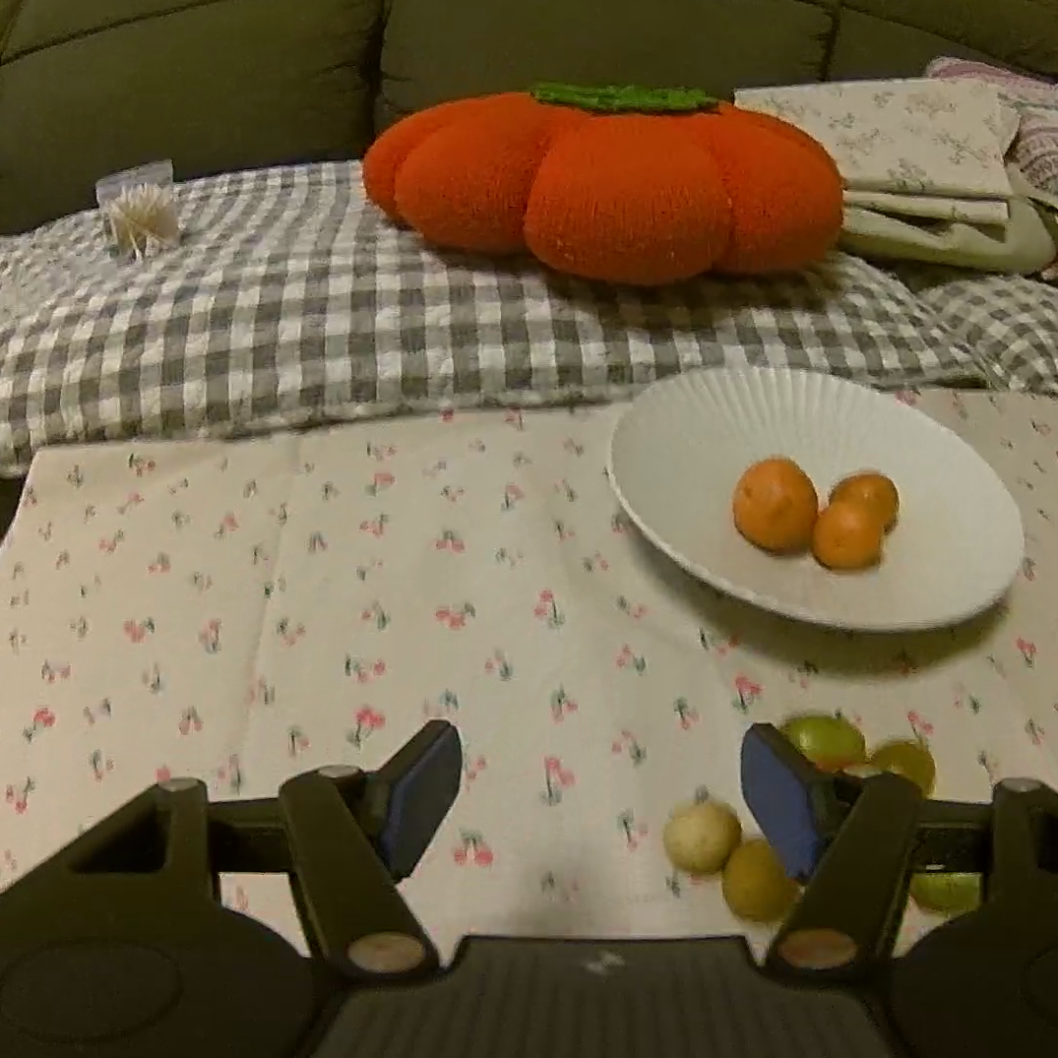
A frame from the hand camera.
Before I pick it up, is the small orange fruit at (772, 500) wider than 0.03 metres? yes
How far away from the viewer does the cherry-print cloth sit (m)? 0.302 metres
